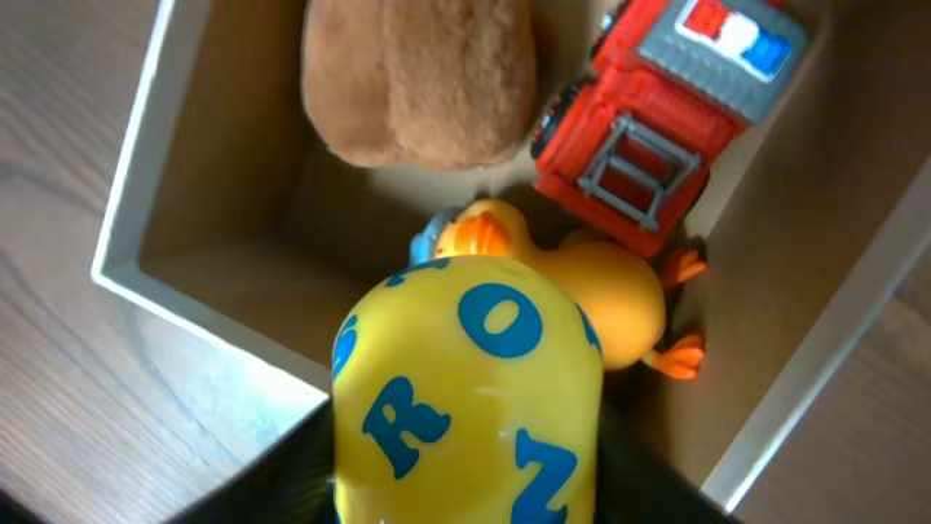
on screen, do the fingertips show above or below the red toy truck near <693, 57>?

below

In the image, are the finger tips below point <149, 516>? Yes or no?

no

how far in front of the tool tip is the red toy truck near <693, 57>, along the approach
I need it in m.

0.068 m

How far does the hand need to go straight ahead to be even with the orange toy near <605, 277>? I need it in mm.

79 mm

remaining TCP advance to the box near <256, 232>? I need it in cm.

12.1 cm

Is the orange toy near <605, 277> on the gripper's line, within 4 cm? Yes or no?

no

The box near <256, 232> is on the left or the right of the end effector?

left

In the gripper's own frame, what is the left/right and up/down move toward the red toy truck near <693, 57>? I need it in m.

right 0.063 m, up 0.068 m

